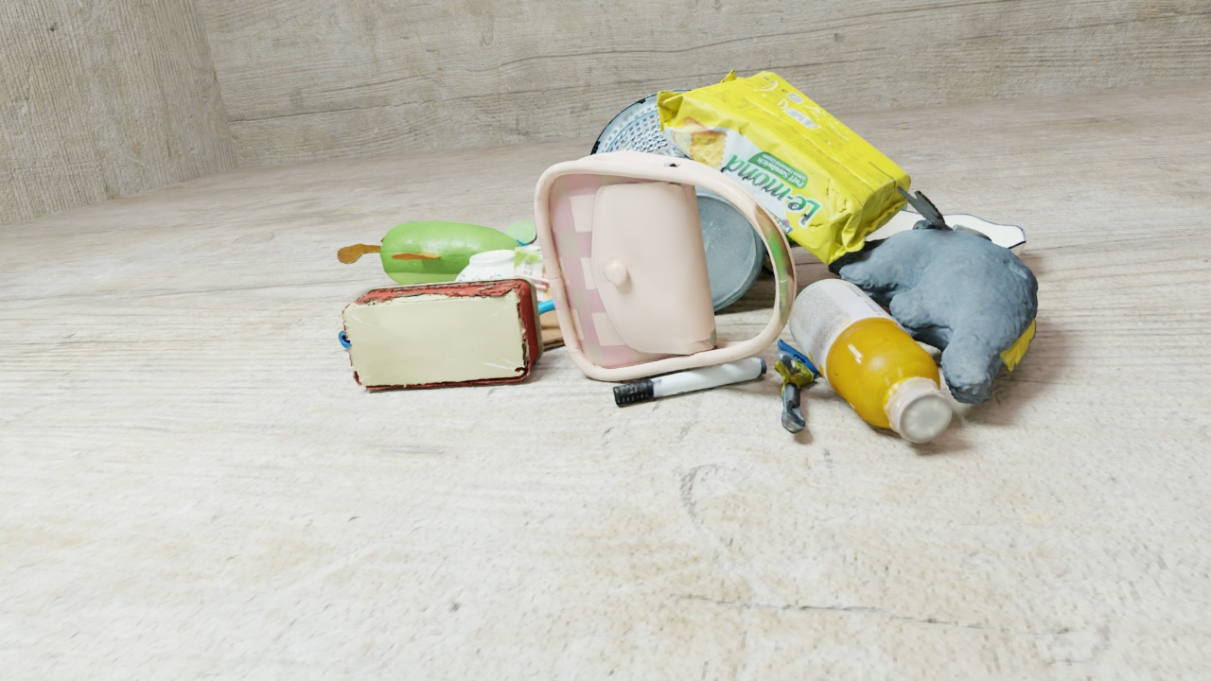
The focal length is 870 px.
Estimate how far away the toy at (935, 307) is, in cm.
74.6
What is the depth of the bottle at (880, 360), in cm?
64.2
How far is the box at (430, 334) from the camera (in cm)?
79.3
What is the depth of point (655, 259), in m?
0.655
